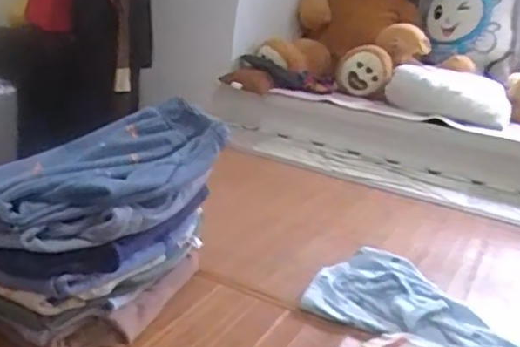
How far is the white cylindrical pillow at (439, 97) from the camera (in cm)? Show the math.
Endpoints: (386, 84), (511, 111)
True size ≈ 37.2 cm
Apparent size = √((511 − 386)² + (111 − 84)²) = 128 px
Focal length ≈ 590 px
Distance = focal length × true size ÷ apparent size = 590 × 37.2 ÷ 128 = 171.5 cm
